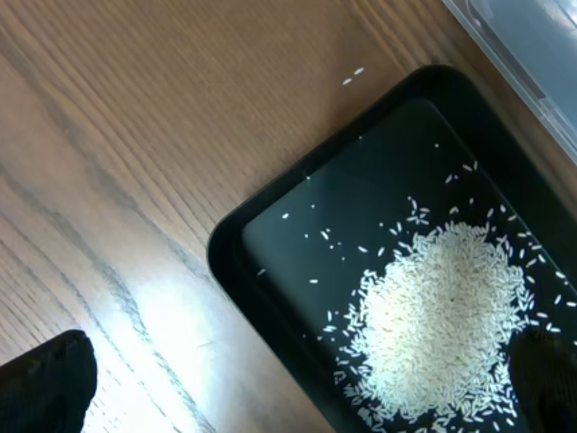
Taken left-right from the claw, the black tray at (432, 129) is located nine centimetres right.
